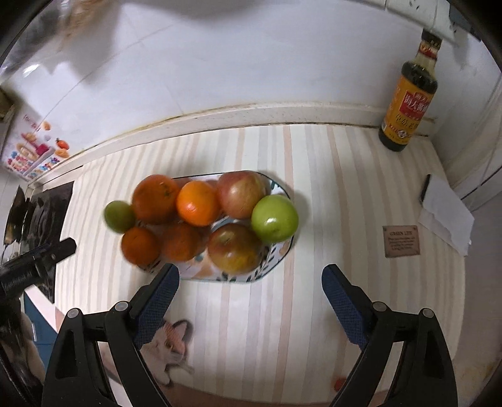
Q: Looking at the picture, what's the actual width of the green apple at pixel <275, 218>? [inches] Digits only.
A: 2.1
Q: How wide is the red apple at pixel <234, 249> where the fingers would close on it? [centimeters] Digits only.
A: 5.8
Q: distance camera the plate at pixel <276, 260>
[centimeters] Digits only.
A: 22.7
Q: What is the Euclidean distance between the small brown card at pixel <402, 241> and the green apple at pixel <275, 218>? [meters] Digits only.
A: 0.209
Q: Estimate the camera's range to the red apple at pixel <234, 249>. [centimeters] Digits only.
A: 20.5
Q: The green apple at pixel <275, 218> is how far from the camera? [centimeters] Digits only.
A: 20.3
